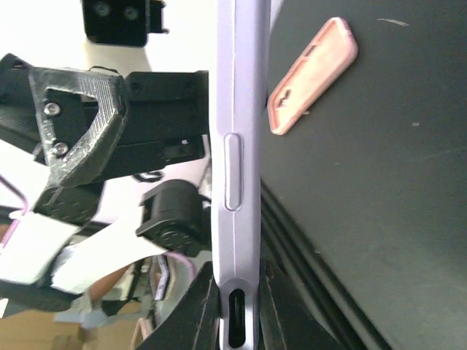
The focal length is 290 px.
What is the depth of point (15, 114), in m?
0.214
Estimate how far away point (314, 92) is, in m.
0.341
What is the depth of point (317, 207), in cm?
30.1
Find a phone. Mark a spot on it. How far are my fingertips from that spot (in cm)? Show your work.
Where the fingertips would meet: pixel (238, 275), depth: about 9.6 cm
Phone: pixel (331, 51), depth: about 33.3 cm
Forward = object depth - fingertip depth = 33.3 - 9.6 = 23.7 cm
Right of the fingertips: about 11.6 cm
Down from the fingertips: about -18.0 cm
Total distance = sqrt(forward^2 + right^2 + down^2) = sqrt(23.7^2 + 11.6^2 + (-18.0)^2) = 31.9 cm
